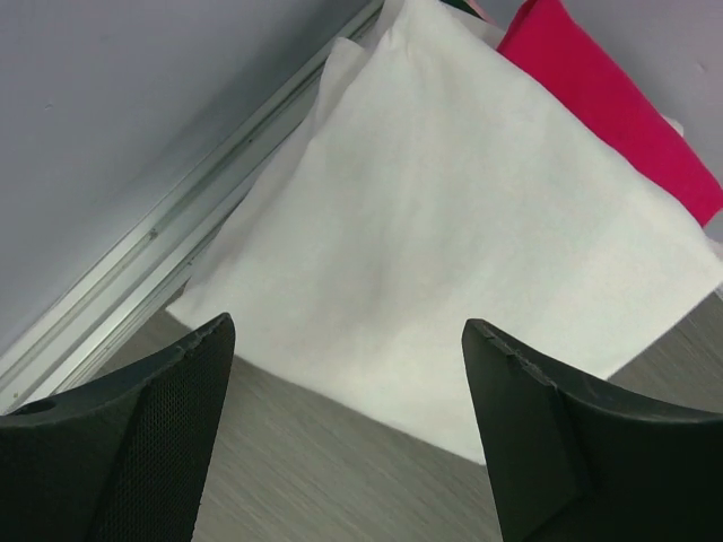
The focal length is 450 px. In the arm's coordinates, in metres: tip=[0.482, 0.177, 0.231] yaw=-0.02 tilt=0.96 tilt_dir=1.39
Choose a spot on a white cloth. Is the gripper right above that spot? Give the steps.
White cloth: at (447, 198)
Spot straight below the gripper: (312, 316)
Error right in the image ~ 0.076 m
Error up in the image ~ 0.069 m
Image right, in the arm's axes = (cos(yaw), sin(yaw)) = (cos(-0.02), sin(-0.02)) = (1.000, -0.020)
Image up, in the arm's axes = (-sin(yaw), cos(yaw)) = (0.020, 1.000)
Move = error right * image right + error up * image up = 0.076 * (1.000, -0.020) + 0.069 * (0.020, 1.000) = (0.077, 0.067) m
Goal = tip + move = (0.482, 0.177) + (0.077, 0.067) = (0.559, 0.244) m
Length of the move = sqrt(0.077**2 + 0.067**2) = 0.102 m
Lined up (within 0.02 m)? 0.102 >= 0.02, so no
